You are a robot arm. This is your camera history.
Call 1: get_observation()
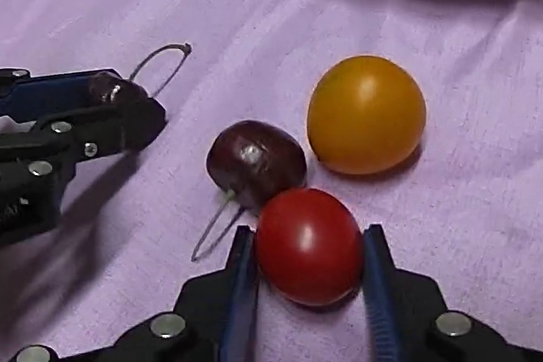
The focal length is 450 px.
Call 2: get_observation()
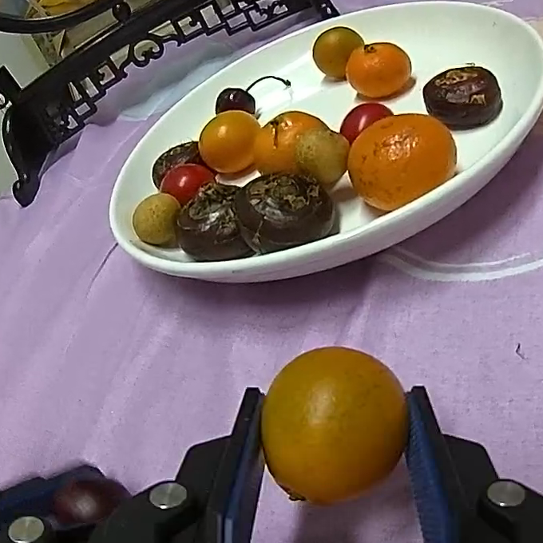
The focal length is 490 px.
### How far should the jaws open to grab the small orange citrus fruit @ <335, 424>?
3.3 centimeters wide.

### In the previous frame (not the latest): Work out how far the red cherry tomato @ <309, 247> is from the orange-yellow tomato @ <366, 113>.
They're about 4.3 centimeters apart.

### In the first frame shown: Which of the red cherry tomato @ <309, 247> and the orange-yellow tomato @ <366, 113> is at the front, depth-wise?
The red cherry tomato is nearer.

